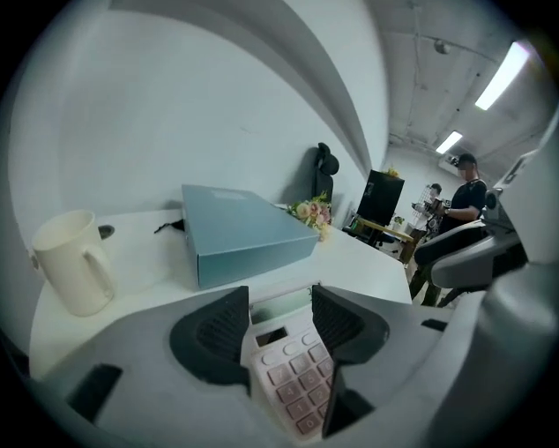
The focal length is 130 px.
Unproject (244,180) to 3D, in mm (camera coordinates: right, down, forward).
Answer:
(-146, -183, 533)

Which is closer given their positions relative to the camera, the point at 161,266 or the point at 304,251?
the point at 161,266

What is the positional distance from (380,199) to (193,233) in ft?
4.750

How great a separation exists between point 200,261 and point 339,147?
4.341 feet

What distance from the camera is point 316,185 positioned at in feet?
2.177

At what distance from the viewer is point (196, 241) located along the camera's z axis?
0.466 ft

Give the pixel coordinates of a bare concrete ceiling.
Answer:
(421,51)

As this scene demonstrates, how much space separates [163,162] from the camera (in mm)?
289

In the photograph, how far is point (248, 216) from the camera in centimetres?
25.8

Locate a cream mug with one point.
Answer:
[73,261]

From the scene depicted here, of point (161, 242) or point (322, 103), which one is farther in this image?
point (322, 103)

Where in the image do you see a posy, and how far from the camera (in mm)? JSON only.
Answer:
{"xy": [309, 212], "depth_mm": 379}

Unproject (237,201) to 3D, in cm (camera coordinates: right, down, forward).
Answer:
(-10.6, -5.7, 32.6)

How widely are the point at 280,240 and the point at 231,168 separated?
1.287 feet

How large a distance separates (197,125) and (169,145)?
101 mm

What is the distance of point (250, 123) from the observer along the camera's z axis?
42.7cm

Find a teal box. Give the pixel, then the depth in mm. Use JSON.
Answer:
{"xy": [241, 231], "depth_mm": 198}

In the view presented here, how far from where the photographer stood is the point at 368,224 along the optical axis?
1.139m

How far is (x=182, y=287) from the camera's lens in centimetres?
14.6

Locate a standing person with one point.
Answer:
[465,196]

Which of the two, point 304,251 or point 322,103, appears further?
point 322,103

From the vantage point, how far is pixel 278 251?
8.33 inches
